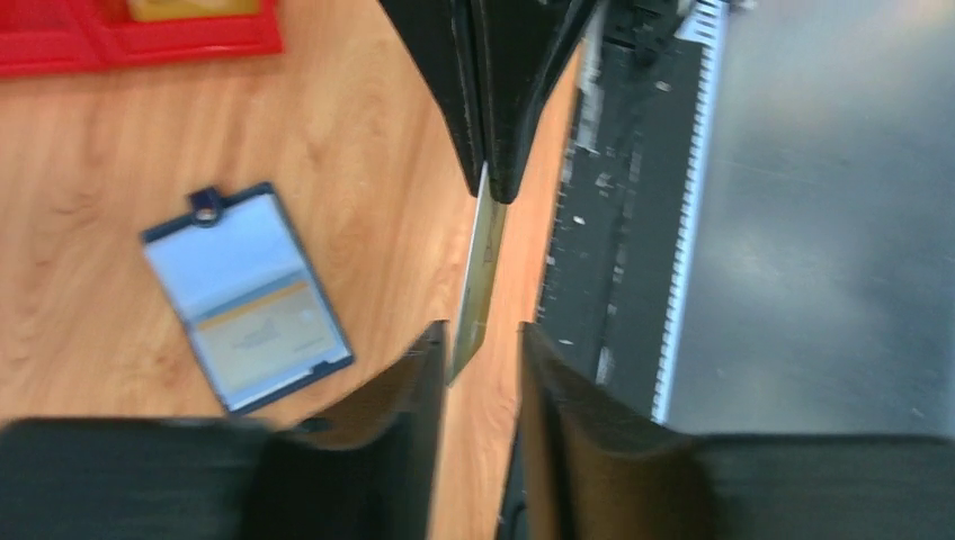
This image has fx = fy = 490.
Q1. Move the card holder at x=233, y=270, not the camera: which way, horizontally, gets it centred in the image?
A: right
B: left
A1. A

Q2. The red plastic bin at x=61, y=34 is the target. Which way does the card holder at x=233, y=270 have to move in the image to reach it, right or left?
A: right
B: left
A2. B

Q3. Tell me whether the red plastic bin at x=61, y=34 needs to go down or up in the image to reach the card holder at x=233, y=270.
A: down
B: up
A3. A

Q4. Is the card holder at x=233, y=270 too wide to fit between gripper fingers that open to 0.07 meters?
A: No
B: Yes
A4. B

